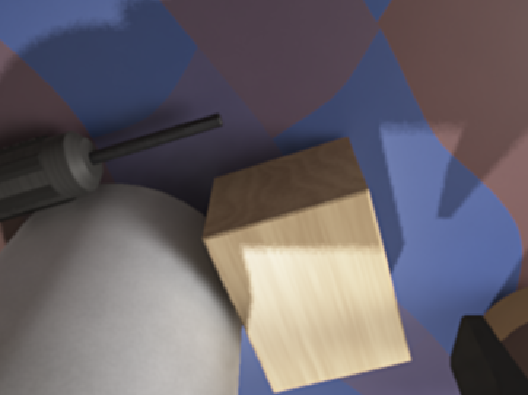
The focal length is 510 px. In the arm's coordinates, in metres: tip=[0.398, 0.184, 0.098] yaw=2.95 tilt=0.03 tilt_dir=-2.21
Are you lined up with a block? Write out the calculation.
Block: pixel (307, 266)
Going straight down, the gripper lands at: (306, 321)
Error right in the picture ≈ -0.001 m
Error up in the picture ≈ 0.017 m
Picture right, in the arm's axes = (cos(yaw), sin(yaw)) = (cos(2.95), sin(2.95)) = (-0.982, 0.190)
Picture up, in the arm's axes = (-sin(yaw), cos(yaw)) = (-0.190, -0.982)
Move = error right × picture right + error up × picture up = -0.001 × (-0.982, 0.190) + 0.017 × (-0.190, -0.982) = (-0.002, -0.017) m
New position = tip + move = (0.398, 0.184) + (-0.002, -0.017) = (0.396, 0.167) m
Distance to move = √((-0.002)² + (-0.017)²) = 0.017 m
Lined up (within 0.02 m)? 0.017 < 0.02, so yes
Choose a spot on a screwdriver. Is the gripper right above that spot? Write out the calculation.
Screwdriver: pixel (29, 177)
Going straight down, the gripper lands at: (306, 321)
Error right in the picture ≈ -0.075 m
Error up in the picture ≈ 0.032 m
Picture right, in the arm's axes = (cos(yaw), sin(yaw)) = (cos(2.95), sin(2.95)) = (-0.982, 0.190)
Picture up, in the arm's axes = (-sin(yaw), cos(yaw)) = (-0.190, -0.982)
Move = error right × picture right + error up × picture up = -0.075 × (-0.982, 0.190) + 0.032 × (-0.190, -0.982) = (0.068, -0.046) m
New position = tip + move = (0.398, 0.184) + (0.068, -0.046) = (0.466, 0.138) m
Distance to move = √(0.068² + (-0.046)²) = 0.082 m
Lined up (within 0.02 m)? 0.082 ≥ 0.02, so no
